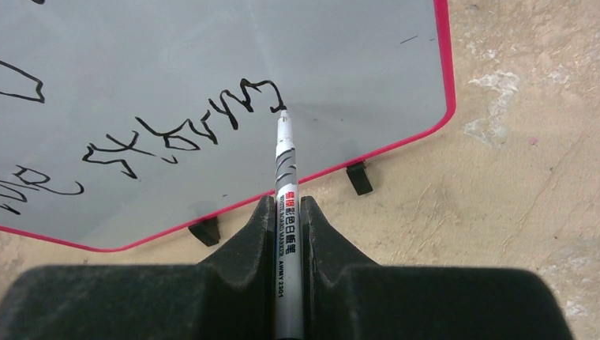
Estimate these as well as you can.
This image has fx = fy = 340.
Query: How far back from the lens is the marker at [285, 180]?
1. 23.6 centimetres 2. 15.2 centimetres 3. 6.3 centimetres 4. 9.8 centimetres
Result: 2
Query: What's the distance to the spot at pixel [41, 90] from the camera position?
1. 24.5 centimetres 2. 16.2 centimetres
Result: 2
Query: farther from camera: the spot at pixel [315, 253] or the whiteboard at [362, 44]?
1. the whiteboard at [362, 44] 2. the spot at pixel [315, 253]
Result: 1
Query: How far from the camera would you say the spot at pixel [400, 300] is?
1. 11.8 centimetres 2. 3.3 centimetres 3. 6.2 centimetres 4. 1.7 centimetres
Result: 2
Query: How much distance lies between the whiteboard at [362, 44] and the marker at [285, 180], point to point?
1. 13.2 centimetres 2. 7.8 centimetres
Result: 2
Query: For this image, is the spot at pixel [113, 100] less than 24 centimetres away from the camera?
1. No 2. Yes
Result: 2
